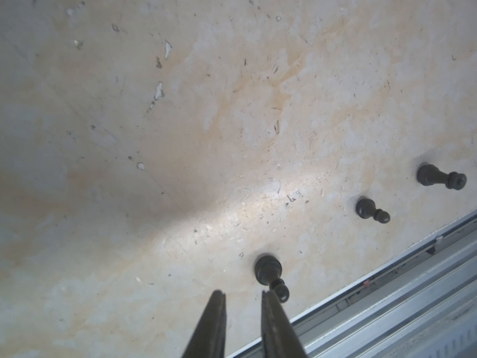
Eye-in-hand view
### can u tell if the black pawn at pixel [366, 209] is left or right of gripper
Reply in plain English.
Right, that's it.

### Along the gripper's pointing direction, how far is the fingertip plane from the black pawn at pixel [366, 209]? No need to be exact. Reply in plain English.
Around 76 mm forward.

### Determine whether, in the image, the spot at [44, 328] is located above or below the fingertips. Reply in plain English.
In the image, the spot at [44, 328] is below the fingertips.

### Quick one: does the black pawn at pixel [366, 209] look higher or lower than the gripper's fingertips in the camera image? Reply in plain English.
In the camera image, the black pawn at pixel [366, 209] appears higher than the gripper's fingertips.

